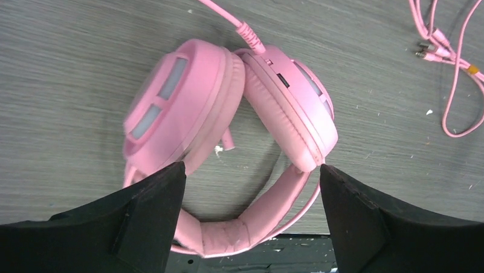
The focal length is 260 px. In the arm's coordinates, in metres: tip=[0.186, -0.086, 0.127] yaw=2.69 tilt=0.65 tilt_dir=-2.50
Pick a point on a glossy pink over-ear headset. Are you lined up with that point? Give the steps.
Glossy pink over-ear headset: pixel (206, 93)
Where the gripper would land, going straight down: (213, 121)
Error right in the image ~ -0.019 m
Error up in the image ~ 0.040 m
Image right, in the arm's axes = (cos(yaw), sin(yaw)) = (cos(2.69), sin(2.69)) = (-0.900, 0.436)
Image up, in the arm's axes = (-sin(yaw), cos(yaw)) = (-0.436, -0.900)
Move = error right * image right + error up * image up = -0.019 * (-0.900, 0.436) + 0.040 * (-0.436, -0.900) = (0.000, -0.044) m
Goal = tip + move = (0.186, -0.086) + (0.000, -0.044) = (0.186, -0.130) m
Distance to move = sqrt(0.000**2 + (-0.044)**2) = 0.044 m
Lined up (within 0.02 m)? 0.044 >= 0.02, so no
